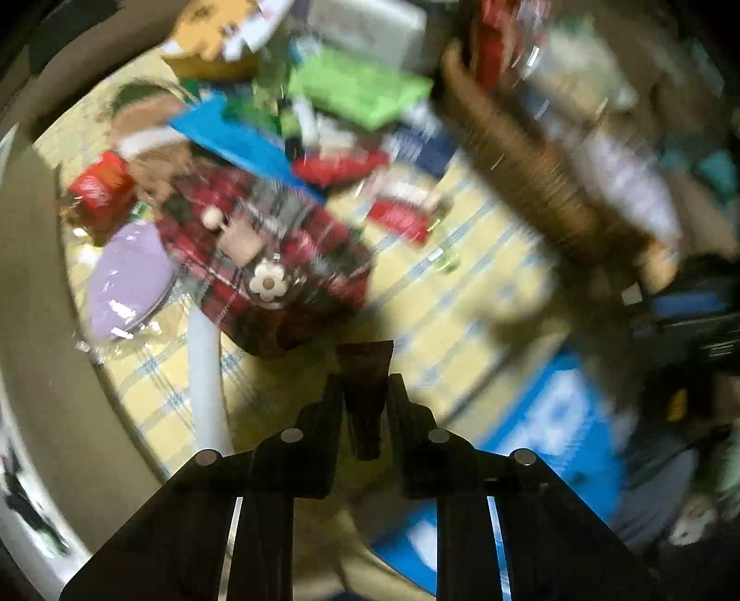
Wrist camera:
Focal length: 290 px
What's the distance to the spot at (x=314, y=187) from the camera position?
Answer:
Approx. 190 millimeters
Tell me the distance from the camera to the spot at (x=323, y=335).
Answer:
Approx. 179 millimeters
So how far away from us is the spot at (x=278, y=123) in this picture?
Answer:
Approx. 176 millimeters
